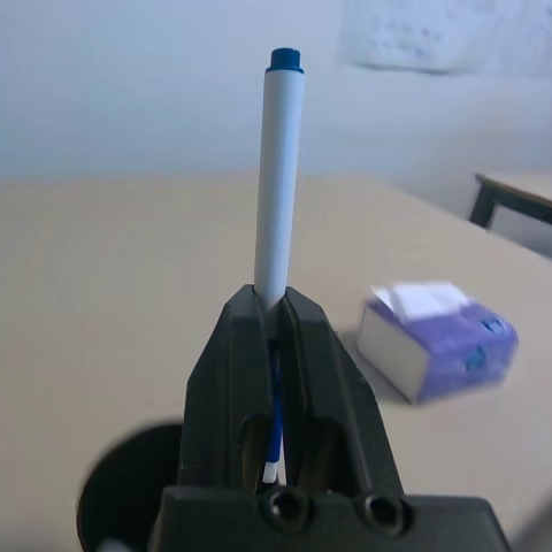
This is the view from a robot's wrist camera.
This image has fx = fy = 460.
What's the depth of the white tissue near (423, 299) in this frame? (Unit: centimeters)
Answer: Around 43.3 cm.
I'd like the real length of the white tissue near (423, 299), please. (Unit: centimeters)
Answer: I'd say 7.9 cm.
